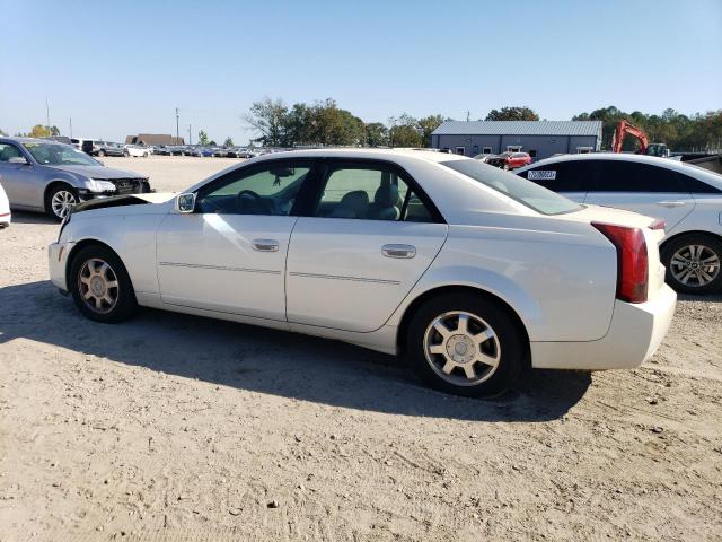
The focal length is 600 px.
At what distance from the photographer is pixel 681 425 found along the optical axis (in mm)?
3582

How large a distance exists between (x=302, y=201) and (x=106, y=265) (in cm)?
197

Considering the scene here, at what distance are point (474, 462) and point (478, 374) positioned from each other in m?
0.77

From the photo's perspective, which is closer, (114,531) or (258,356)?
(114,531)

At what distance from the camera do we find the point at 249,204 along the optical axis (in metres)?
4.56

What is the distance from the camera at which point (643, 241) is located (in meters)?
3.46

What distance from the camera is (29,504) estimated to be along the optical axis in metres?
2.72

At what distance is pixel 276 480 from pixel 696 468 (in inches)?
85.5

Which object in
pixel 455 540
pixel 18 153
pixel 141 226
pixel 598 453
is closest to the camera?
pixel 455 540

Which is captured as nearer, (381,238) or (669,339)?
(381,238)

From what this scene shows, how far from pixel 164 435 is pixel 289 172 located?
2.10 m

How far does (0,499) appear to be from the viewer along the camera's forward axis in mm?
2744

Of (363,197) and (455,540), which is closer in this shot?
(455,540)

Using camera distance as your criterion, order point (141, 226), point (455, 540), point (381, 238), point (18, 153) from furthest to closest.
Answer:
point (18, 153) > point (141, 226) > point (381, 238) > point (455, 540)

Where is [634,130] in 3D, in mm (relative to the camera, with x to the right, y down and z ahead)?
(14449, -7418, 31500)

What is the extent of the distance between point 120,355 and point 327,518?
2555 millimetres

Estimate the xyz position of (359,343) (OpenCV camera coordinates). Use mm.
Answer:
(-12, 508, 4160)

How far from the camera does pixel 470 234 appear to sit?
3697mm

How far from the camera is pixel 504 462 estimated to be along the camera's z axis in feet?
10.3

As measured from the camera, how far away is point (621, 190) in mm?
7227

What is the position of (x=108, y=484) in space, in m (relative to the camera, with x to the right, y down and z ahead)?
(-1.22, 1.03, 2.88)

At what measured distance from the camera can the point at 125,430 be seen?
3.39m

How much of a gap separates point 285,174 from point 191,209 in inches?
31.7
